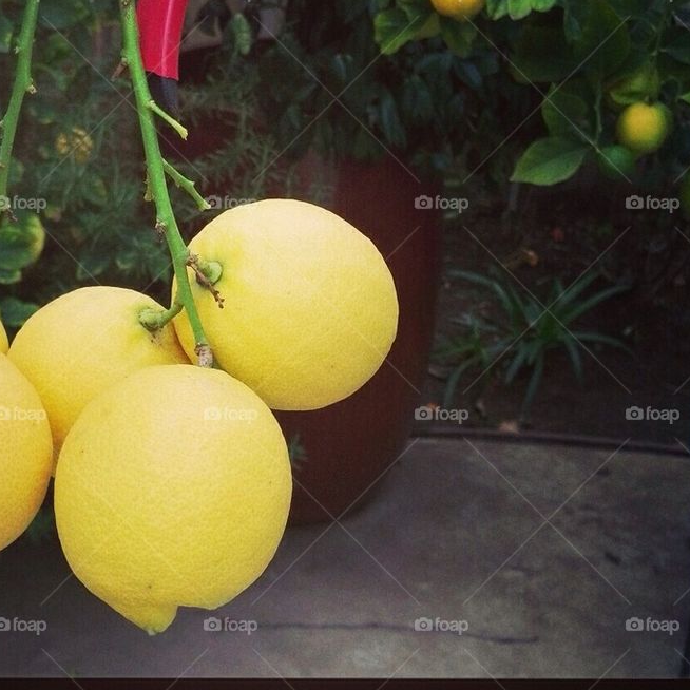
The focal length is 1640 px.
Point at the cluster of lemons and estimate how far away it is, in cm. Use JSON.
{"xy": [112, 410], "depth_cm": 47.2}
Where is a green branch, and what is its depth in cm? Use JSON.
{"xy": [134, 42], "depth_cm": 49.3}
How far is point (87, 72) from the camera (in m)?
0.842
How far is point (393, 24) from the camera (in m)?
0.795
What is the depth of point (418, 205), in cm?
88.3
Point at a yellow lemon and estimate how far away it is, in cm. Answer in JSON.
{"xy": [171, 493], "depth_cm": 46.1}
